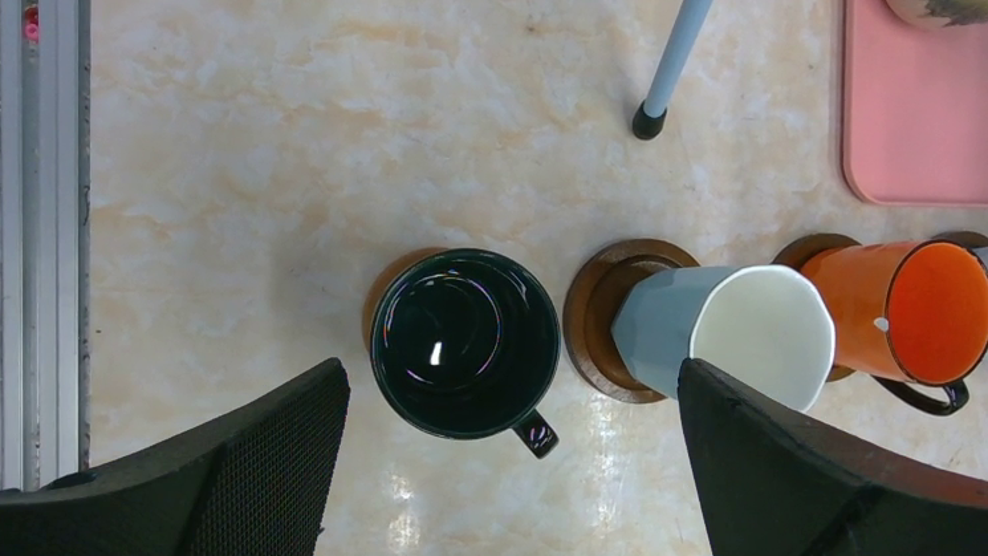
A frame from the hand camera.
What's the distance from the claw tips to the white cup located at [743, 319]? (Unit: centimetres) Roughly is fine. Digits only. Answer: 20
Before grasping the bare brown coaster located at [625, 263], does the gripper need to go left? Answer yes or no. Answer: no
Along the tool's pointing axis, how far past the tip is the orange cup located at [934, 287]? (Unit: centimetres) Roughly is fine. Digits only. Answer: 16
Say whether the arm needs to shift left or right to align with the green cup located at [462, 325]. Answer: left
The orange cup located at [934, 287] right of the gripper? Answer yes or no. Answer: yes
